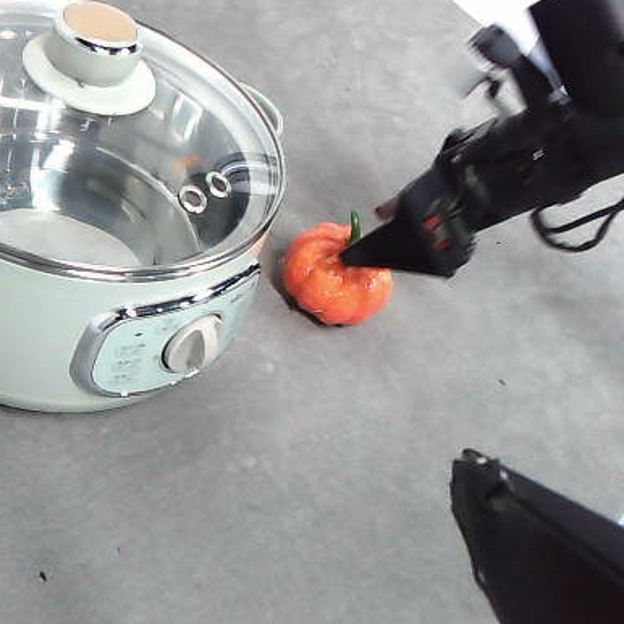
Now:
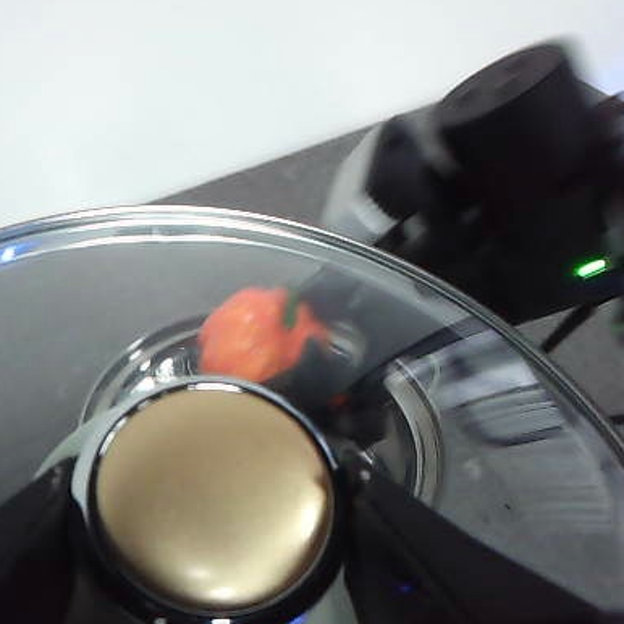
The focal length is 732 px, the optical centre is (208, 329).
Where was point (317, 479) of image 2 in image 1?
moved
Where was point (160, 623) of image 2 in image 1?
moved
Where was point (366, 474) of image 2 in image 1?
on the gripper
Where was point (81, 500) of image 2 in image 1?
moved
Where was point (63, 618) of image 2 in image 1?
on the gripper
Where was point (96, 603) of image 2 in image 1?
moved
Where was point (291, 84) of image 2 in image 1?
out of view
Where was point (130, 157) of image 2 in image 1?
out of view
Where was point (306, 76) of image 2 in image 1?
out of view
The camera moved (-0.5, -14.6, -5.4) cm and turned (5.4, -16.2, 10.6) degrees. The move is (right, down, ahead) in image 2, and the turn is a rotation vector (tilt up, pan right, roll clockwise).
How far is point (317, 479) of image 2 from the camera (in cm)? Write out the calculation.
In image 1: it moved, so can't triangulate
Depth by eye ≈ 11.1 cm
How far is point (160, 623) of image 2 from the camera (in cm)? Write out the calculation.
In image 1: it moved, so can't triangulate
Depth by eye ≈ 9.9 cm
